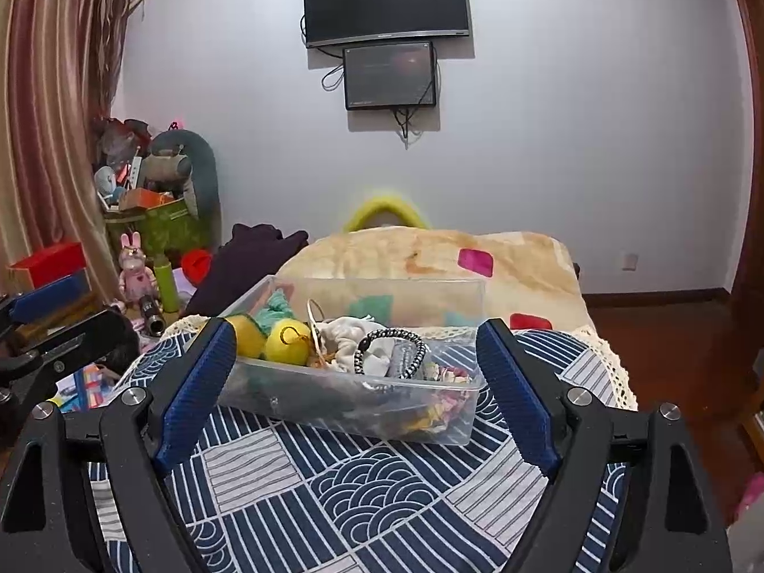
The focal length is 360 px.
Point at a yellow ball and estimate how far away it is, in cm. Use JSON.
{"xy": [289, 343], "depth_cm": 27.3}
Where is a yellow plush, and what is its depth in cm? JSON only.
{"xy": [250, 340], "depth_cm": 27.1}
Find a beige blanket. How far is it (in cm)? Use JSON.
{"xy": [530, 268], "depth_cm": 74.4}
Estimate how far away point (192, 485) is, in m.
0.21
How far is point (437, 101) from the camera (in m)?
1.44
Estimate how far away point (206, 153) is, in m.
1.70
